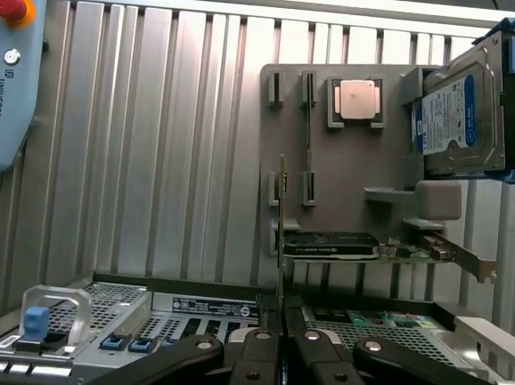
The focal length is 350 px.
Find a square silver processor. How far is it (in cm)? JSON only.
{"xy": [356, 98], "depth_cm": 38.3}
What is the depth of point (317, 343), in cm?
10.2
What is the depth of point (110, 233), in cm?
39.2
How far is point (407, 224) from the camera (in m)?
0.39
